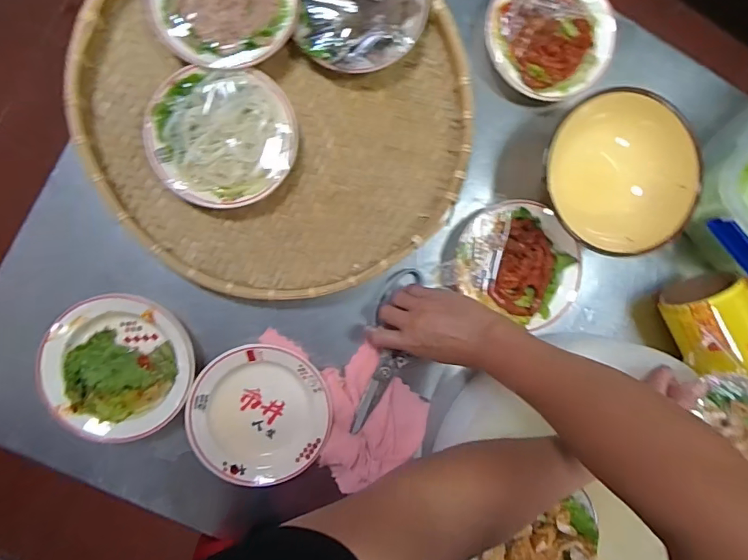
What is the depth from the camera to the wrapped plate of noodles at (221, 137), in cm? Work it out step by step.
Edges: (142, 137), (299, 137)
Actual span across the view ≈ 17.2 cm
Span in pixels = 299 - 142 = 157 px
Focal length ≈ 470 px
Distance from the camera = focal length · actual span / span in pixels = 470 · 17.2 / 157 = 51.5 cm
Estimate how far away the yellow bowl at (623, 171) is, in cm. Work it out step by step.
Edges: (624, 86), (624, 257)
Actual span across the view ≈ 19.9 cm
Span in pixels = 257 - 86 = 171 px
Distance from the camera = focal length · actual span / span in pixels = 470 · 19.9 / 171 = 54.7 cm
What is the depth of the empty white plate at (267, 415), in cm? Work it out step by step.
Edges: (185, 417), (332, 417)
Actual span across the view ≈ 16.0 cm
Span in pixels = 332 - 185 = 147 px
Distance from the camera = focal length · actual span / span in pixels = 470 · 16.0 / 147 = 51.2 cm
